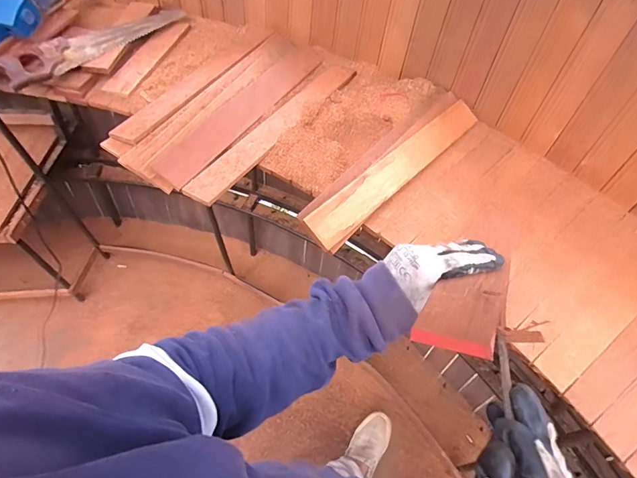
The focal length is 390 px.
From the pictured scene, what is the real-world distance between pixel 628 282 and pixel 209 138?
31.70 inches

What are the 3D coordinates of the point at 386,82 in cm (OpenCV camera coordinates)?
(16.6, -37.9, 93.5)

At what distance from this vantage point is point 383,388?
4.229 feet

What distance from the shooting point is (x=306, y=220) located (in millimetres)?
632

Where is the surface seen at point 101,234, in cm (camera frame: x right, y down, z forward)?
(-88.3, -1.9, 165.5)

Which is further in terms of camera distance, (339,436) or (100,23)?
(339,436)

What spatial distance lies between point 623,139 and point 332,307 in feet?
2.251

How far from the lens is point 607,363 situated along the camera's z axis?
55.7 cm

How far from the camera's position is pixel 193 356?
0.357m

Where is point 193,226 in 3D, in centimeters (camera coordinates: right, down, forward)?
(-53.5, -5.5, 171.7)

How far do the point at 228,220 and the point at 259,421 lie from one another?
1.232 meters

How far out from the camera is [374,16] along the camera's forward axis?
2.994ft

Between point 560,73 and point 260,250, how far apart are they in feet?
3.940

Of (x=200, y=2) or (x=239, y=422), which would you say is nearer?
(x=239, y=422)

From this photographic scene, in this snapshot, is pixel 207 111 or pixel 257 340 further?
pixel 207 111

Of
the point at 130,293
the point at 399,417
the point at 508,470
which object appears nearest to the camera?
the point at 508,470

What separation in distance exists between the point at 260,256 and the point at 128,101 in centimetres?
86.7

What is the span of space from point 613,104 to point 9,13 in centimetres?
121.0

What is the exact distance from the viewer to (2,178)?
1215 millimetres

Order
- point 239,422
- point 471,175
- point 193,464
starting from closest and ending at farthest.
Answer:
point 193,464, point 239,422, point 471,175

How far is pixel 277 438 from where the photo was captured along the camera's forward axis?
1.270m

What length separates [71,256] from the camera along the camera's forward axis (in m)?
1.577

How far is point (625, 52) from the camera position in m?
0.645
